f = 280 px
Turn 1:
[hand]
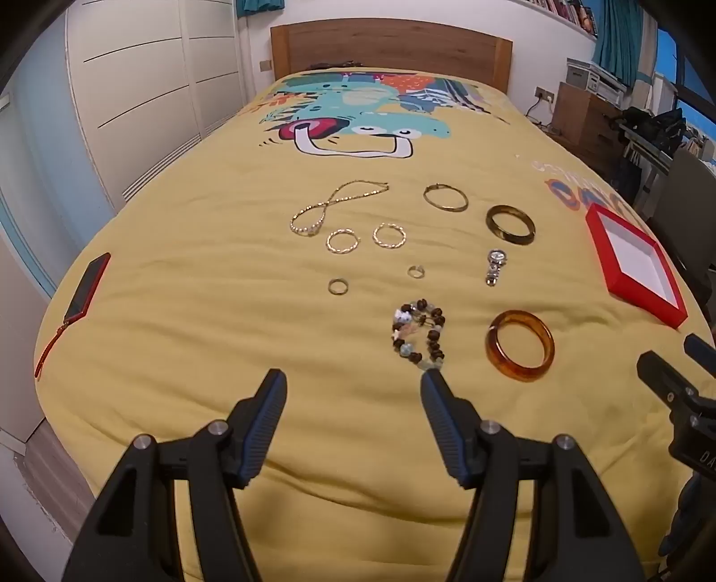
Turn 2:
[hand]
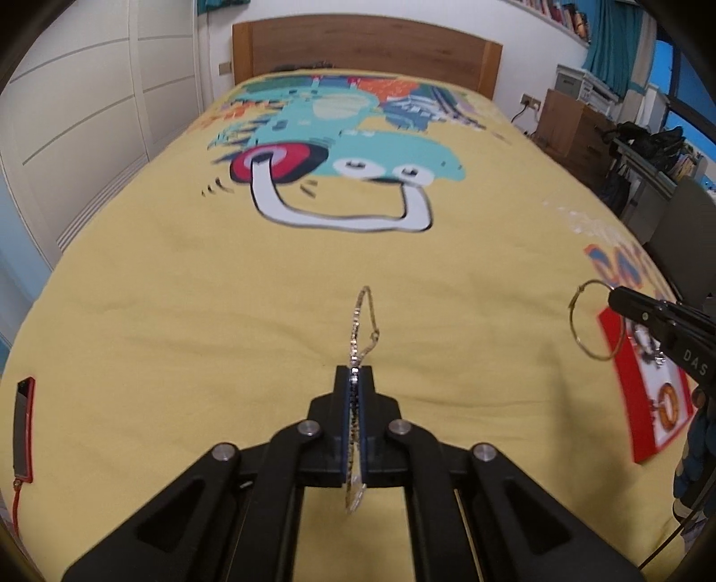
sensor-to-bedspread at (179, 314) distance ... 24 centimetres.
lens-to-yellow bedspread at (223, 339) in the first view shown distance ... 24 centimetres.
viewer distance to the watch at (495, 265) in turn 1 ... 29 centimetres.
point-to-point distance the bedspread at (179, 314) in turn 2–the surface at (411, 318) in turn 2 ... 23 centimetres.
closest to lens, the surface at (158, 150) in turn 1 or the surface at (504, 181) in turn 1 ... The surface at (504, 181) in turn 1.
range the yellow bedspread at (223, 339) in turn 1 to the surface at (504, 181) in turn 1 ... 50 centimetres.
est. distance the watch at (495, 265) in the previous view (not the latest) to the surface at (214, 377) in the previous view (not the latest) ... 32 centimetres.
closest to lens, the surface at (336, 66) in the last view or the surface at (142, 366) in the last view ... The surface at (142, 366) in the last view.
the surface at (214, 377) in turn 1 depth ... 22 centimetres.
